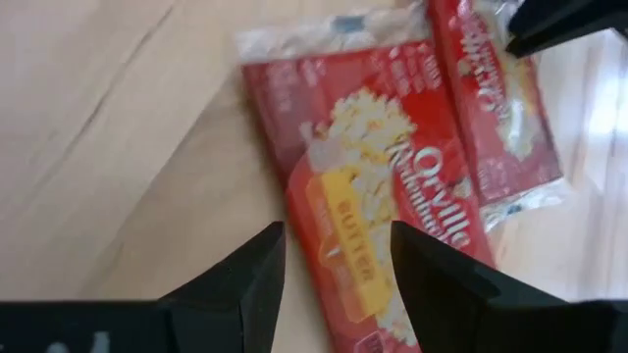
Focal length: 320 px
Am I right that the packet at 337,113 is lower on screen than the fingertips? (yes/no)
No
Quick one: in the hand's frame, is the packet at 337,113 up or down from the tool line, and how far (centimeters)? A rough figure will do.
3 up
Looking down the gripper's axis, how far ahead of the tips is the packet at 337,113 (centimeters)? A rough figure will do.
4
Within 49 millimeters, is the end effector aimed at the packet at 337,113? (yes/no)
Yes
